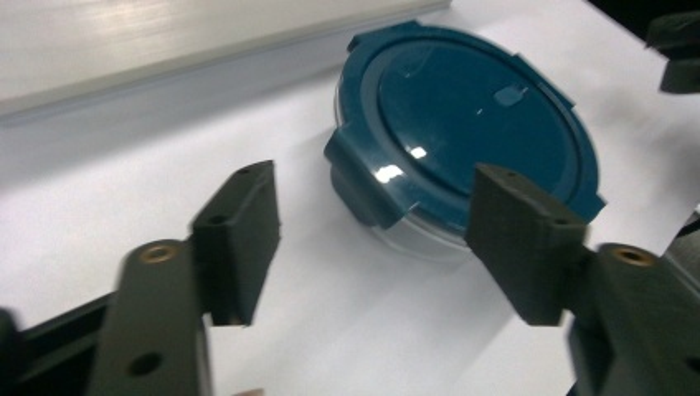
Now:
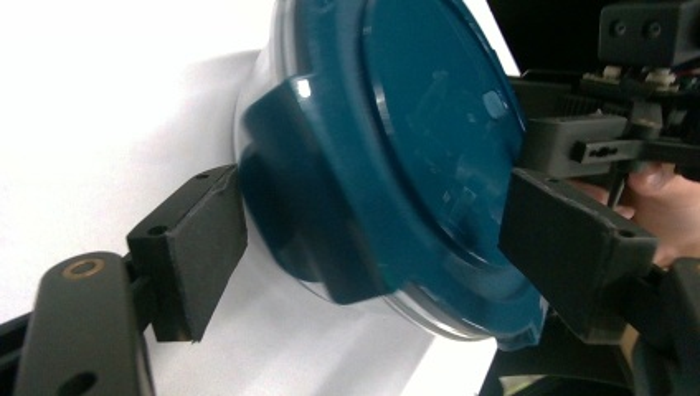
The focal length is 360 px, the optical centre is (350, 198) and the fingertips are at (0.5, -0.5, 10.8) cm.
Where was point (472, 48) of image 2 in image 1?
[488, 64]
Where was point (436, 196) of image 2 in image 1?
[454, 176]
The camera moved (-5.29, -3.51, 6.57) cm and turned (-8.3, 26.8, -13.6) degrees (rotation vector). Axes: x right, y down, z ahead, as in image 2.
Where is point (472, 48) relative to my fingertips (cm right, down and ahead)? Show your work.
Match in image 1: (488, 64)
Lens distortion: small
With the camera's turn undone = (488, 64) rotated by (8.3, -26.8, 13.6) degrees = (350, 31)
Parallax in x = 350 - 472 = -122 px
Pixels from centre = 350 - 350 = 0 px
Depth = (focal length · move right - pixels from centre · move ahead) / parallax = (360 · (-5.29) - 0 · 6.57) / (-122) = (-1904.4 - 0) / (-122) = -1904.4 / (-122) = 15.6 cm
Right of the camera ≈ 5.4 cm
Down from the camera ≈ -6.6 cm
Offset = (right, down, depth) - fingertips = (5.4, -6.6, 15.6) - (0.5, -0.5, 10.8) = (4.9, -6.1, 4.8) cm
Between the fingers? no
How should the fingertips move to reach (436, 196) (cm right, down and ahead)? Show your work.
Match in image 1: (454, 176)
Lens distortion: small
With the camera's turn undone = (454, 176) rotated by (8.3, -26.8, 13.6) degrees = (292, 129)
Parallax in x = 292 - 436 = -144 px
Pixels from centre = 292 - 350 = -58 px
Depth = (focal length · move right - pixels from centre · move ahead) / parallax = (360 · (-5.29) - (-58) · 6.57) / (-144) = (-1904.4 - (-381.06)) / (-144) = -1523.34 / (-144) = 10.6 cm
Right of the camera = (x - centre x) · depth / focal length = (436 - 350) · 10.6 / 360 = 2.5 cm
Down from the camera = (y - centre y) · depth / focal length = (196 - 198) · 10.6 / 360 = -0.1 cm
Offset = (right, down, depth) - fingertips = (2.5, -0.1, 10.6) - (0.5, -0.5, 10.8) = (2.0, 0.4, -0.2) cm
Between the fingers? maybe
